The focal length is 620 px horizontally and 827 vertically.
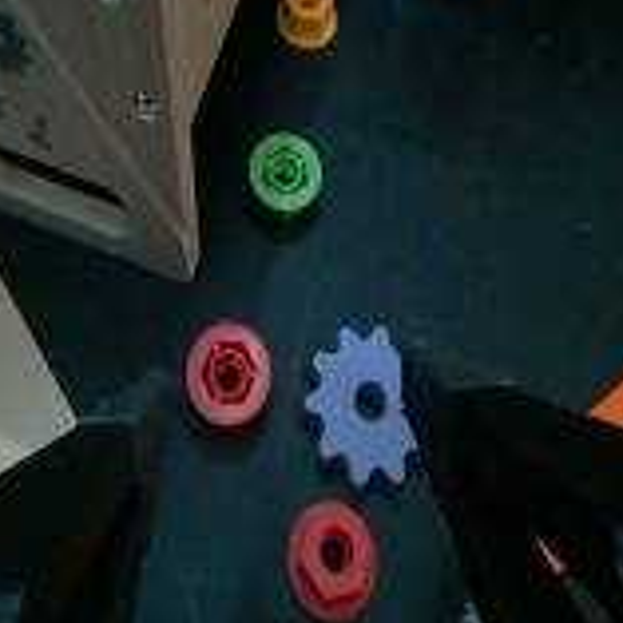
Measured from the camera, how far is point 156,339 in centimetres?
26.4

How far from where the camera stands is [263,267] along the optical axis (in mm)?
282

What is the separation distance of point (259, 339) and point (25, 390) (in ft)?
0.321

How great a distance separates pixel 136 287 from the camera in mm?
272

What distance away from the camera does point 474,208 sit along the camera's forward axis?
308 millimetres

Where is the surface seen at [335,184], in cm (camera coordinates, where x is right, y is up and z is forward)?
(1.1, 4.6, 30.3)

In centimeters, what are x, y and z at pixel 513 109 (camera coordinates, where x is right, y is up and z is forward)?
(10.7, 8.1, 33.3)

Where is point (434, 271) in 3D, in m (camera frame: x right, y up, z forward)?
(0.057, 0.014, 0.292)

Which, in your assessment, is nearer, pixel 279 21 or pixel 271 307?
pixel 271 307

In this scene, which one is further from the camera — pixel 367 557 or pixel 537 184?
pixel 537 184

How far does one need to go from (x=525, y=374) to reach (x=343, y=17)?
0.175 m

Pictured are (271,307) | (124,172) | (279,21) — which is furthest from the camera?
(279,21)

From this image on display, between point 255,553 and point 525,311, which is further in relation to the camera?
point 525,311

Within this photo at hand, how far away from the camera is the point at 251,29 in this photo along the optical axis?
33.4 cm

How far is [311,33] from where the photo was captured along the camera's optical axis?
33.0 centimetres

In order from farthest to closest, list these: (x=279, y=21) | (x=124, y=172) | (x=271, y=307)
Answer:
1. (x=279, y=21)
2. (x=271, y=307)
3. (x=124, y=172)

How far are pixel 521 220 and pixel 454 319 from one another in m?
0.058

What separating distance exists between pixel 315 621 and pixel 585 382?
0.468 feet

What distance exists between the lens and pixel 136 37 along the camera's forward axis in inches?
7.15

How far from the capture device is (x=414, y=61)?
338 mm

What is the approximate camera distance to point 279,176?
0.289 metres

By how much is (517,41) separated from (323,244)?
0.155 metres

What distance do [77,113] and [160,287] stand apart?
7.6 centimetres
